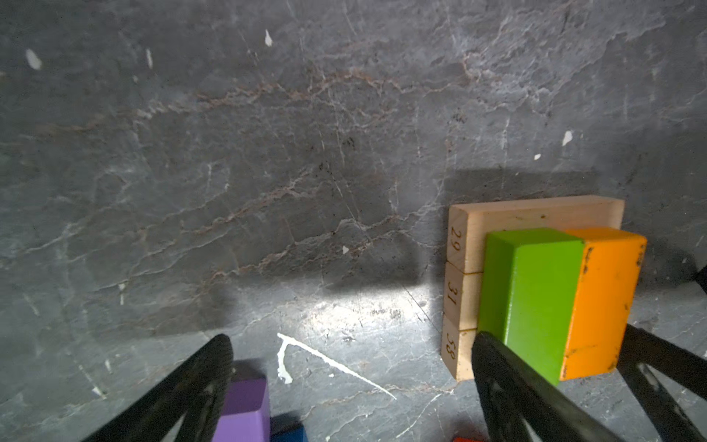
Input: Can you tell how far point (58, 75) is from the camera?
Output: About 8.0 cm.
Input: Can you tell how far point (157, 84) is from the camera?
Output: About 8.5 cm.
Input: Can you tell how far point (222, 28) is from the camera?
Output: About 8.5 cm.
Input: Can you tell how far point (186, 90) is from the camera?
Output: About 8.7 cm.
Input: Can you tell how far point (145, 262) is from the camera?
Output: About 9.6 cm.
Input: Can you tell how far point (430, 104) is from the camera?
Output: About 10.1 cm.
